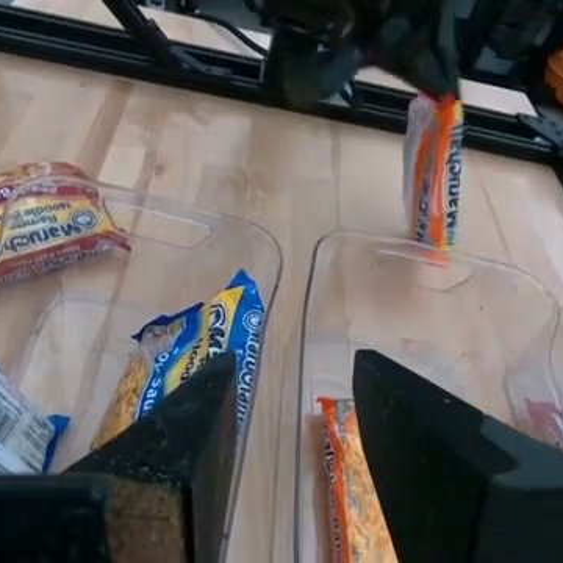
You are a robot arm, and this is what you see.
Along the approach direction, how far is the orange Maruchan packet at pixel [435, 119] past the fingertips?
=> Looks like 11.9 in.
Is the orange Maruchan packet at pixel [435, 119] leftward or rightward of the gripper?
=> Confirmed: right.
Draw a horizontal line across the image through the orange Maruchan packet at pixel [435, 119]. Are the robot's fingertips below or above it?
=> The robot's fingertips appear below the orange Maruchan packet at pixel [435, 119] in the image.
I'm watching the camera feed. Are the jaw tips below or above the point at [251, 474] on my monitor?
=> In the image, the jaw tips are above the point at [251, 474].
